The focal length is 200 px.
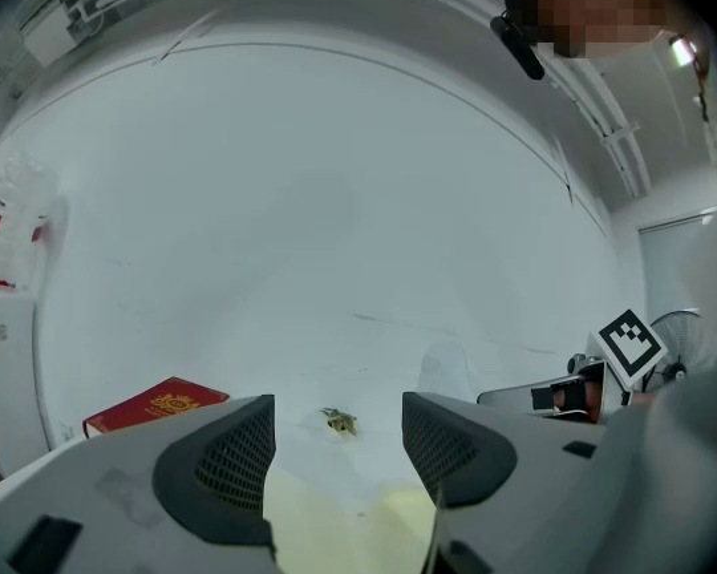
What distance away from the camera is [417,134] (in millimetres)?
624

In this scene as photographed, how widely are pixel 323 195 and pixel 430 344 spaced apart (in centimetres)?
50.1

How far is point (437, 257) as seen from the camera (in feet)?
1.880

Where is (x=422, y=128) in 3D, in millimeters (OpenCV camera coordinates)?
(251, -594, 638)

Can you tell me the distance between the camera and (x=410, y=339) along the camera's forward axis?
522 millimetres

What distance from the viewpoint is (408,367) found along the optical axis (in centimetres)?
51.2

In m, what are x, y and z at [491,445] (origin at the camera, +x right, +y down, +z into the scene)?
(0.039, 0.043, 0.042)

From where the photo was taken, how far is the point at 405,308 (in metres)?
0.528

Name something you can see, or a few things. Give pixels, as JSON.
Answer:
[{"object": "yellow envelope", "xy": [336, 544]}]

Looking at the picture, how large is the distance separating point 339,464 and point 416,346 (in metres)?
0.350

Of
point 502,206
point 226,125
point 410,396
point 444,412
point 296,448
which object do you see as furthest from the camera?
point 502,206

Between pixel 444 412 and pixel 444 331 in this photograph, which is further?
pixel 444 331

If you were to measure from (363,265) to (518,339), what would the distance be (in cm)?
65.2

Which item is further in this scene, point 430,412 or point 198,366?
point 198,366

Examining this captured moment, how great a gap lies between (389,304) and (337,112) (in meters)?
0.650

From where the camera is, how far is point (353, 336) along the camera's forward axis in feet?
1.589

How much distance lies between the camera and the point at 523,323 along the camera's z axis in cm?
65.6

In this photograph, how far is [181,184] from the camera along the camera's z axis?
408 mm
